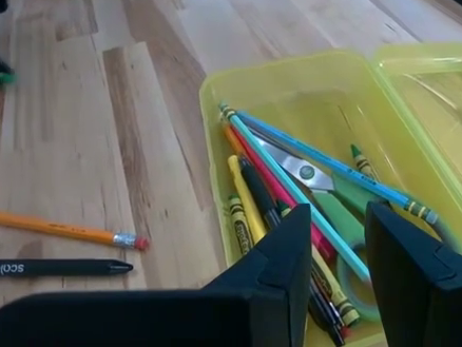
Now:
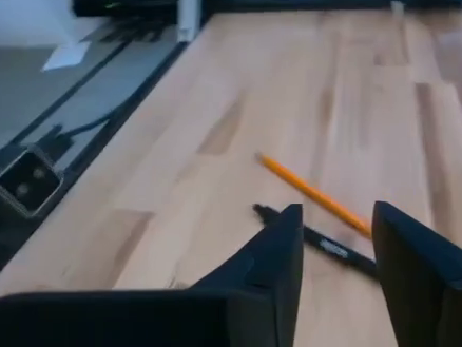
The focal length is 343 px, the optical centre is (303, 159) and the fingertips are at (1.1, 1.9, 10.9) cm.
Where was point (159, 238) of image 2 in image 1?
out of view
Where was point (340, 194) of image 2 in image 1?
[22, 203]
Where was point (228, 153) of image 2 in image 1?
out of view
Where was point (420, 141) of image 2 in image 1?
[112, 111]
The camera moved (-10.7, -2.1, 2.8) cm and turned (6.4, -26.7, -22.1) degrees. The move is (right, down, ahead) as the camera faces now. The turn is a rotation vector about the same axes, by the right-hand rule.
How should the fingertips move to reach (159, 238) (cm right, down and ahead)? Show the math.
Match in image 1: out of view, so can't triangulate
Depth ≈ 26.0 cm
Right of the camera = (x − centre x) × depth ÷ focal length = (159 − 303) × 26.0 ÷ 343 = -10.9 cm
Down from the camera = (y − centre y) × depth ÷ focal length = (238 − 159) × 26.0 ÷ 343 = 6.0 cm
From the fingertips = (right, down, depth) − fingertips = (-10.9, 6.0, 26.0) − (1.1, 1.9, 10.9) = (-12.0, 4.1, 15.1) cm
Between the fingers? no
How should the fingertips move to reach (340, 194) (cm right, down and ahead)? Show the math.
Match in image 1: (22, 203)
Lens distortion: small
Without the rotation = (22, 203) rotated by (-6.4, 26.7, 22.1) degrees = (219, 168)
Disparity in x = 219 − 340 = -121 px
Pixels from centre = 219 − 303 = -84 px
Depth = (focal length × move right − pixels from centre × move ahead) ÷ disparity = (343 × (-10.7) − (-84) × 2.8) ÷ (-121) = (-3670.1 − (-235.2)) ÷ (-121) = -3434.9 ÷ (-121) = 28.4 cm
Right of the camera = (x − centre x) × depth ÷ focal length = (340 − 303) × 28.4 ÷ 343 = 3.1 cm
Down from the camera = (y − centre y) × depth ÷ focal length = (194 − 159) × 28.4 ÷ 343 = 2.9 cm
From the fingertips = (right, down, depth) − fingertips = (3.1, 2.9, 28.4) − (1.1, 1.9, 10.9) = (2.0, 1.0, 17.5) cm
Between the fingers? no
